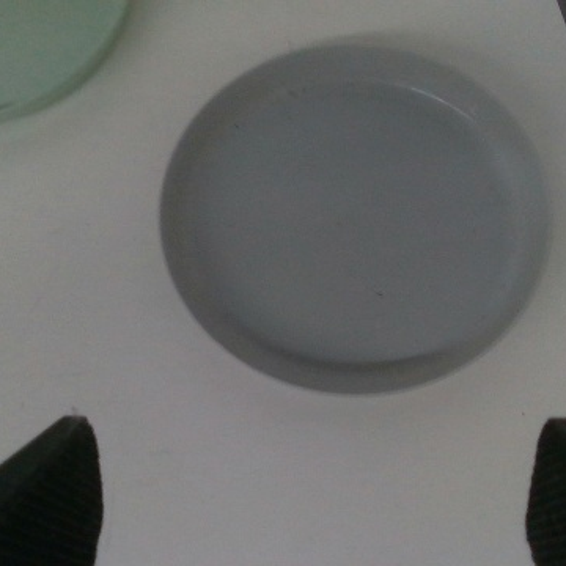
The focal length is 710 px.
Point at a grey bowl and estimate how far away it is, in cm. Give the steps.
Pixel: (356, 198)
Edges: (161, 219), (546, 219)
Span in the image = 546 - 161 = 385 px
Actual span ~ 19.4 cm
Depth = focal length * actual span / span in the image = 710 * 19.4 / 385 = 35.8 cm
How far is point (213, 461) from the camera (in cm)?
32.7
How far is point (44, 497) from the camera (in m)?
0.09
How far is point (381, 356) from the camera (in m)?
0.34
